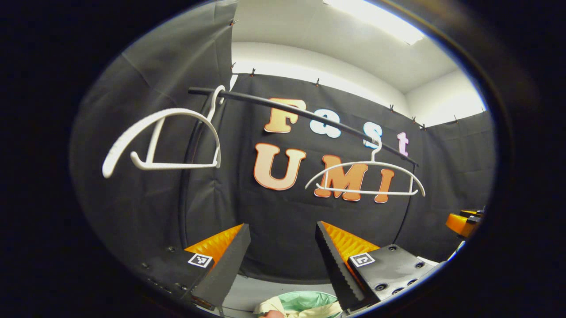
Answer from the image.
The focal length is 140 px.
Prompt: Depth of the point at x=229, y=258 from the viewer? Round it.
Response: 0.08 m

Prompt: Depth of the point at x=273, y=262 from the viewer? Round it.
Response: 0.85 m

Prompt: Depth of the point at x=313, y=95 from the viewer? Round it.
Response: 1.01 m

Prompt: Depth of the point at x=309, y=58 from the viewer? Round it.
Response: 1.44 m

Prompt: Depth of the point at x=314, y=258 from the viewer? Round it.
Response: 0.84 m

